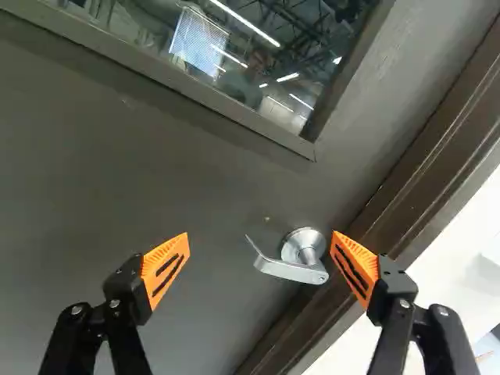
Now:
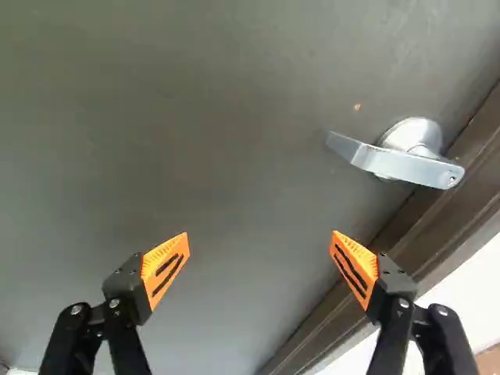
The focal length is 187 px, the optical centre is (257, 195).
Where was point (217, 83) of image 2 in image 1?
[164, 197]
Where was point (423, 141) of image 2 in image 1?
[313, 245]
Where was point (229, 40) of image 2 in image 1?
[176, 175]
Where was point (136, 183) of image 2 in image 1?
[79, 258]
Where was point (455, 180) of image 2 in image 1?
[323, 280]
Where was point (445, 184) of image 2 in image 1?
[318, 281]
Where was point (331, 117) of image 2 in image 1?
[250, 223]
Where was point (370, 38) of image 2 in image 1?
[275, 183]
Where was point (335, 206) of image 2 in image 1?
[255, 281]
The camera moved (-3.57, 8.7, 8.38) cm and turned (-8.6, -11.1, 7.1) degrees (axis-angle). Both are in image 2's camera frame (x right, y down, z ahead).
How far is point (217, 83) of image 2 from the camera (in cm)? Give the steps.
Same point in image 1: (164, 197)
Lens distortion: small
Without the rotation = (164, 197) rotated by (8.6, 11.1, -7.1) degrees = (205, 178)
Disparity in y = 178 − 83 = 95 px
Pixels from centre = 178 − 195 = -17 px
Depth = (focal length × move down − pixels from centre × move ahead) / disparity = (187 × 8.7 − (-17) × 8.38) / 95 = (1626.9 − (-142.46)) / 95 = 1769.36 / 95 = 18.6 cm
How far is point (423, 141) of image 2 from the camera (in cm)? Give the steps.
Same point in image 1: (313, 245)
Lens distortion: small
Without the rotation = (313, 245) rotated by (8.6, 11.1, -7.1) degrees = (358, 209)
Disparity in y = 209 − 141 = 68 px
Pixels from centre = 209 − 195 = 14 px
Depth = (focal length × move down − pixels from centre × move ahead) / disparity = (187 × 8.7 − 14 × 8.38) / 68 = (1626.9 − 117.32) / 68 = 1509.58 / 68 = 22.2 cm
